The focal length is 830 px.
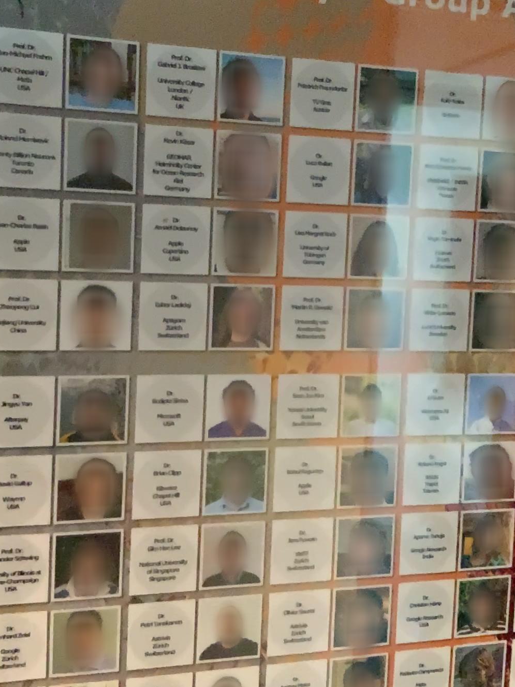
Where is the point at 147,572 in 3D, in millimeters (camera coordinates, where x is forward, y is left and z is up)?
(891, 115, -239)

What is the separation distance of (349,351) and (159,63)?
365mm

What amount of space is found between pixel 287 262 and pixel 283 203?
0.20ft

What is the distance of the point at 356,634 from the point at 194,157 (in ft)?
1.84

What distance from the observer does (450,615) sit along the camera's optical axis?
99cm

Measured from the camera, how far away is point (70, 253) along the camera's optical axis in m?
0.82

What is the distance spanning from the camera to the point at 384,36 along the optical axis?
2.88 feet

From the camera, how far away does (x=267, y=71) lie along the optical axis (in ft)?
2.78

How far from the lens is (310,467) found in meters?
0.92

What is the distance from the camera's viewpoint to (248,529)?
36.0 inches

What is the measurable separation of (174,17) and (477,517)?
2.14 feet

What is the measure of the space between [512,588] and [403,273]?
402 mm

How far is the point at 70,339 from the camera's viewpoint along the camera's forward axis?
2.74ft

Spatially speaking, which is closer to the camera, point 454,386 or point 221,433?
point 221,433

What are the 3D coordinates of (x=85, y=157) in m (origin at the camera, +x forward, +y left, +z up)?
(0.81, 0.17, 0.18)

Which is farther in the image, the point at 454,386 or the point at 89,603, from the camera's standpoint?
the point at 454,386

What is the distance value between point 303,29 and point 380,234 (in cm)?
23

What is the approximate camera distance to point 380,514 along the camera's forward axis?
3.12 ft

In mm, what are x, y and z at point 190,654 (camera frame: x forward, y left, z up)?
(918, 72, -331)

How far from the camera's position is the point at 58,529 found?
2.82 feet
